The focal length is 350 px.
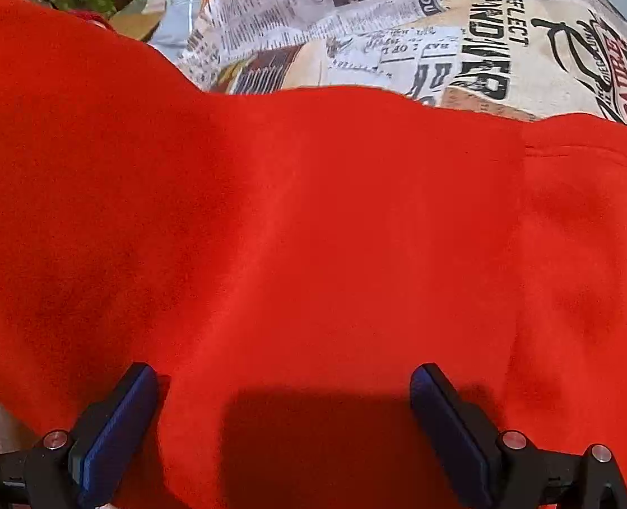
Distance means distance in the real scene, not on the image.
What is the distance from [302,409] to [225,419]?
0.085 feet

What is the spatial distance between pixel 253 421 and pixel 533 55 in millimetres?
324

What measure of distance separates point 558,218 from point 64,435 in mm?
196

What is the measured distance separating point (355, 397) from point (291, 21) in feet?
1.452

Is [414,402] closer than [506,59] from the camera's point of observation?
Yes

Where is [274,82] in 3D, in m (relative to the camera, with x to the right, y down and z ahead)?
(-0.036, -0.176, 0.317)

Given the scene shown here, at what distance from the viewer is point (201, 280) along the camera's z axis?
129 millimetres

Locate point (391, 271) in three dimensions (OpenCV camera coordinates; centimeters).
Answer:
(3.0, 0.6, 12.9)

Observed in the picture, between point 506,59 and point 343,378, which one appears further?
point 506,59

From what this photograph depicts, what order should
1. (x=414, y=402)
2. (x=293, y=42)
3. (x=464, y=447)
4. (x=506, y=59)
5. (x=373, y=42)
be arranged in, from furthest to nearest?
(x=293, y=42)
(x=373, y=42)
(x=506, y=59)
(x=414, y=402)
(x=464, y=447)

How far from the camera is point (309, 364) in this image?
112 mm

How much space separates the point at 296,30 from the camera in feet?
1.238

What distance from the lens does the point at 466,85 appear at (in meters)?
0.200

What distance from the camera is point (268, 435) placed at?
0.100 meters

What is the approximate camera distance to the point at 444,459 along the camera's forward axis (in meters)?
0.078

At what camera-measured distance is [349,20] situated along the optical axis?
36.7 cm

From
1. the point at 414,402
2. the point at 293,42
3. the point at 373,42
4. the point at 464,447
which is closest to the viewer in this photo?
the point at 464,447

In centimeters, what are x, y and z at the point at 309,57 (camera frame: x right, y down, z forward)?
(0.0, -19.9, 30.7)

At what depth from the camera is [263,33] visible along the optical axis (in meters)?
0.383

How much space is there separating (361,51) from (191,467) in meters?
0.339

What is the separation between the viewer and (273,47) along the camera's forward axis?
37.9 centimetres

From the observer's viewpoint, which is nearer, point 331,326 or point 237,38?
point 331,326

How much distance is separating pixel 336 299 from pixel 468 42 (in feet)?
0.874
